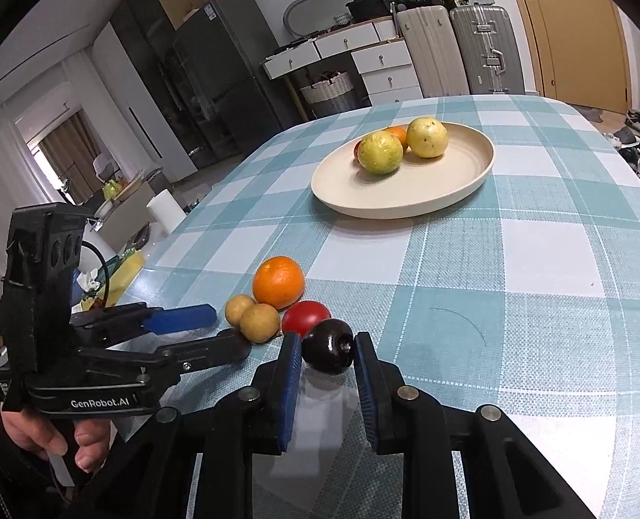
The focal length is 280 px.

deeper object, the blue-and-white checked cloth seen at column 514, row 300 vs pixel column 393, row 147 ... Pixel column 393, row 147
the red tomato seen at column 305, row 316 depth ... 6.4in
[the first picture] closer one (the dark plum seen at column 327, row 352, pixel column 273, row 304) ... The dark plum seen at column 327, row 352
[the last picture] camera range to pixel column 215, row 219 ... 15.9in
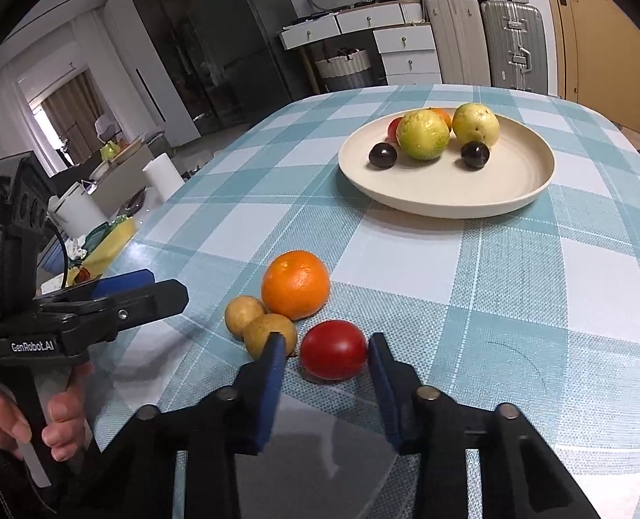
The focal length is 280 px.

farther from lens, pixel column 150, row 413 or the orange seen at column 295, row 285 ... The orange seen at column 295, row 285
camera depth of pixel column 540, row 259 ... 5.2in
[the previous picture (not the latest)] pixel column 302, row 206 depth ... 12.5in
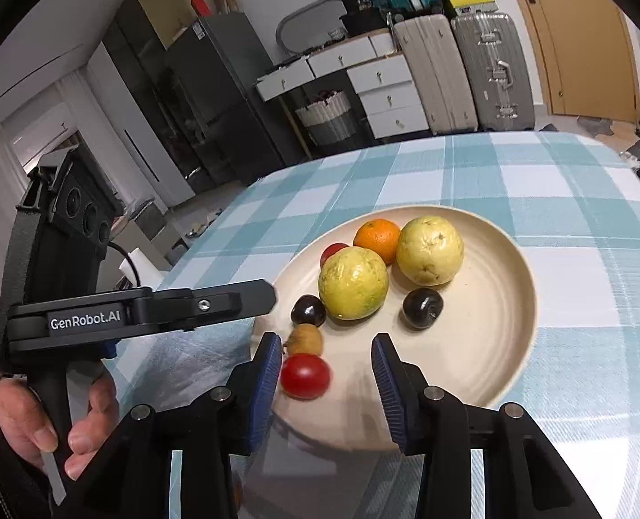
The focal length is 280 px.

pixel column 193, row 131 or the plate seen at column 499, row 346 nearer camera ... The plate seen at column 499, row 346
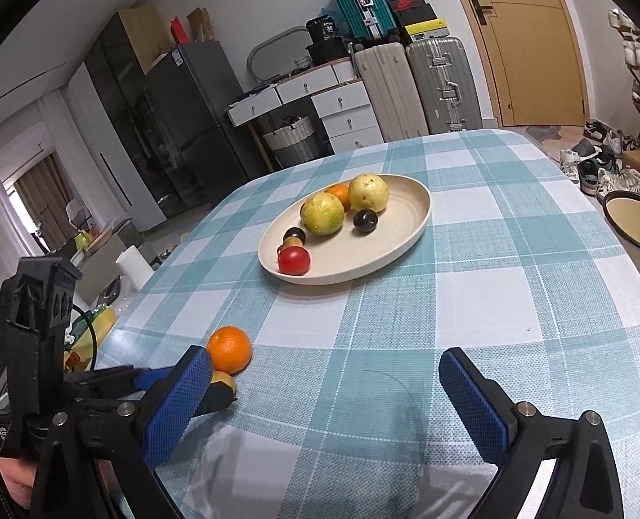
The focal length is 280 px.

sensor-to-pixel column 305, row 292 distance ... 10.3in
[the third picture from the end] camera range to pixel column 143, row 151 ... 39.4in
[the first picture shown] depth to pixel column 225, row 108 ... 76.7in
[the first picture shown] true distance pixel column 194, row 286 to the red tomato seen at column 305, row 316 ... 7.2in
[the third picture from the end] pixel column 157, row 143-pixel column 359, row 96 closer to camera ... Pixel column 359, row 96
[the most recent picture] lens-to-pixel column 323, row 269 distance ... 10.7in
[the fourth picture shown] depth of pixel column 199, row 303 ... 12.7in
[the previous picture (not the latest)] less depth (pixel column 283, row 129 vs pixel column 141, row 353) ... Pixel column 141, row 353
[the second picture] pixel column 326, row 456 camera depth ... 4.1in
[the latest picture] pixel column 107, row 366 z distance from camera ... 11.6in
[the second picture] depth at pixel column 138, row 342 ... 7.7in
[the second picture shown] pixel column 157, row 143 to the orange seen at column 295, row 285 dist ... 68.5in
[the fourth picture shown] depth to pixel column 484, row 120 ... 64.5in
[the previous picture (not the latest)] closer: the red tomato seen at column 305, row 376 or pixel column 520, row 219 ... The red tomato seen at column 305, row 376
